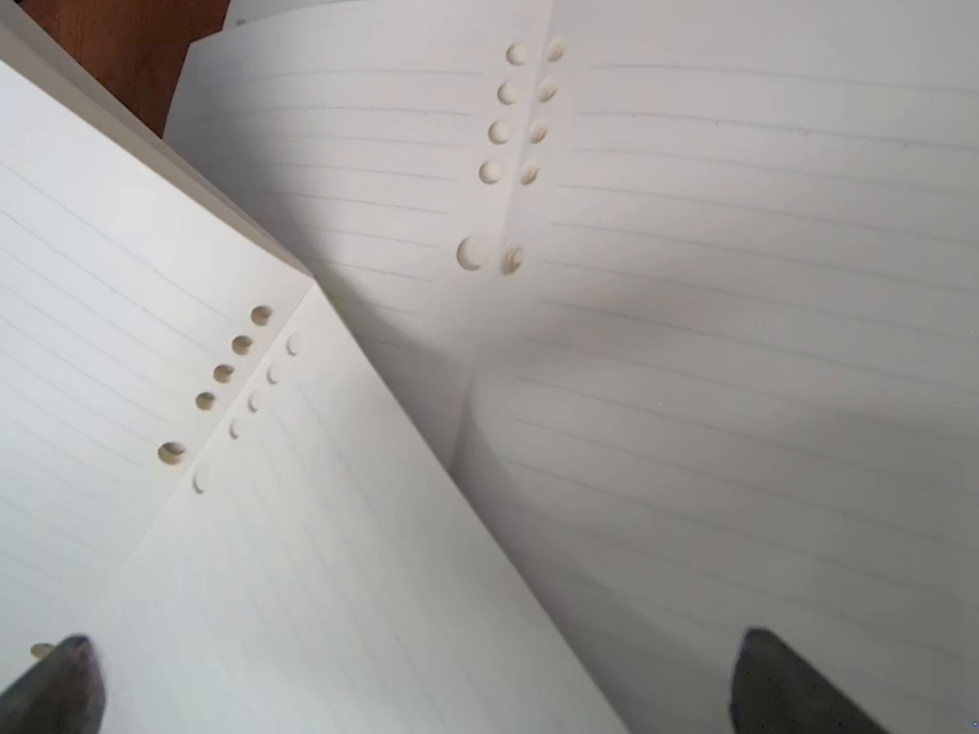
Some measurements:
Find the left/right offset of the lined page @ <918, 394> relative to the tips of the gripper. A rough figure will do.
It's 9cm right.
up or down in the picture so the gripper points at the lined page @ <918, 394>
Go up to aim at the lined page @ <918, 394>.
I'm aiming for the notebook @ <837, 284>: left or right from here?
Easy: right.
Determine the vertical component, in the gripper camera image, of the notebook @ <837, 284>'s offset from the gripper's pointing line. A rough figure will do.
Moving 4cm up aligns it.
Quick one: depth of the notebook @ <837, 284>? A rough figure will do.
That's 12cm.
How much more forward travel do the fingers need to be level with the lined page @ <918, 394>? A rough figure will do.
Roughly 3cm.
